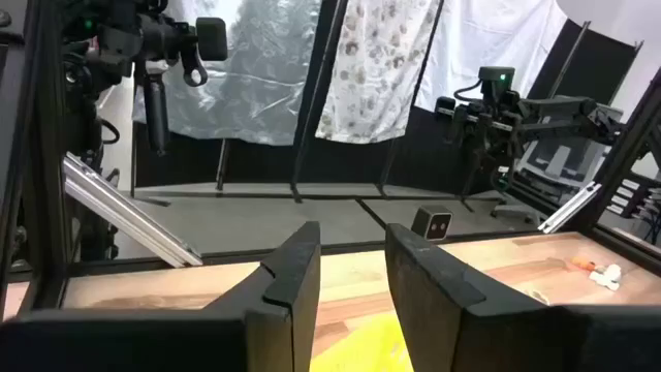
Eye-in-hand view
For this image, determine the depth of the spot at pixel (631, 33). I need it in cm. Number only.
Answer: 273.2
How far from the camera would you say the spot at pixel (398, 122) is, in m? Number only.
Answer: 2.347
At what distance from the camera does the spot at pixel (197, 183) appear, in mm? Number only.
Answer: 2006
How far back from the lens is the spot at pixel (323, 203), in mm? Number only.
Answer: 2260
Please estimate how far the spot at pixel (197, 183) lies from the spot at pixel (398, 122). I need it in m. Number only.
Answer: 1.387
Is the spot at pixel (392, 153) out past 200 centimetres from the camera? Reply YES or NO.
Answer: YES.
